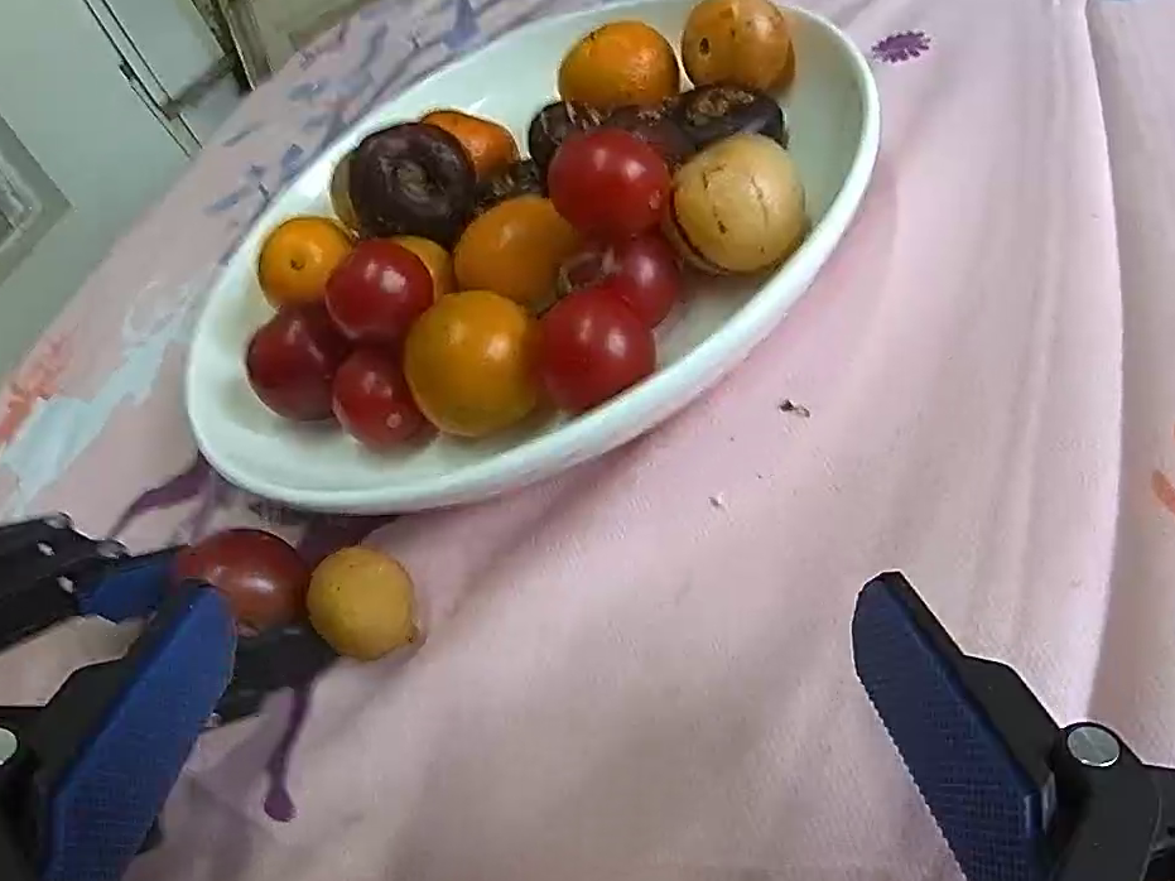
- Moving the yellow fruit at (362,596) toward the red tomato at (607,179): is that a move to the left or to the right in this view?
- Right
- If the yellow fruit at (362,596) is your reference, is the red tomato at (607,179) up or down in this image?
- Up
- To get the red tomato at (607,179) onto the plate at (299,465), is the required image direction down or up?
- Down
- The plate at (299,465) is the destination. Which way should the red tomato at (607,179) be pushed: left or right?
- Left
- Is the red tomato at (607,179) slimmer than 1 centimetre?
- No
